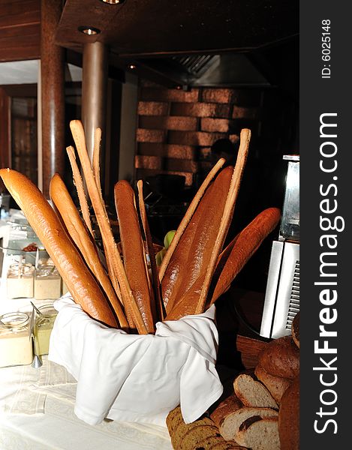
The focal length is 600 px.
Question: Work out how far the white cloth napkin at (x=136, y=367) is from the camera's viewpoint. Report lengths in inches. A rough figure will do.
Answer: It's about 41 in away.

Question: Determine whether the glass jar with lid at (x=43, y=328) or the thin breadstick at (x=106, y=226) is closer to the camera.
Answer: The thin breadstick is closest.

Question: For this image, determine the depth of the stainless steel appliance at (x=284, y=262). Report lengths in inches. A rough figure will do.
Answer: 51 in from the camera.

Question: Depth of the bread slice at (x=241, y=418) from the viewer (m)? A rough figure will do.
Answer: About 1.09 m.

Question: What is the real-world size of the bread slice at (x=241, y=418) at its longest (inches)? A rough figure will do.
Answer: It's 4 in long.

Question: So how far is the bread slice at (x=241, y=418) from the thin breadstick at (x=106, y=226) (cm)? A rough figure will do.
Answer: That's roughly 43 cm.

